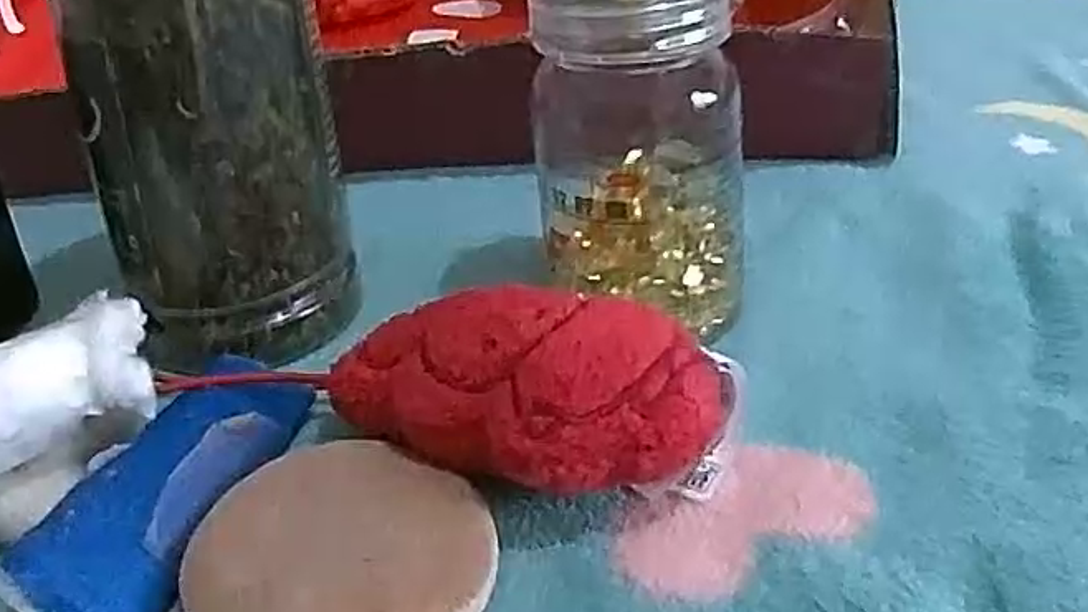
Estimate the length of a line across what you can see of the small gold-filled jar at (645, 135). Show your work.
True size ≈ 4.2 cm
Edge pixels: (533, 137), (741, 135)
Size in pixels = √((741 − 533)² + (137 − 135)²) = 208 px
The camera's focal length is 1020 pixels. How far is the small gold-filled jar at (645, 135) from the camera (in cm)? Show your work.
Distance from the camera = focal length × true size / size in pixels = 1020 × 4.2 / 208 = 20.6 cm
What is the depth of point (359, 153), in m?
0.300
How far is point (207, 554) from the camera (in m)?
0.158
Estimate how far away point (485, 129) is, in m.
0.292
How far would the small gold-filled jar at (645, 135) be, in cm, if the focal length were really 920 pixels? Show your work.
Distance from the camera = focal length × true size / size in pixels = 920 × 4.2 / 208 = 18.6 cm
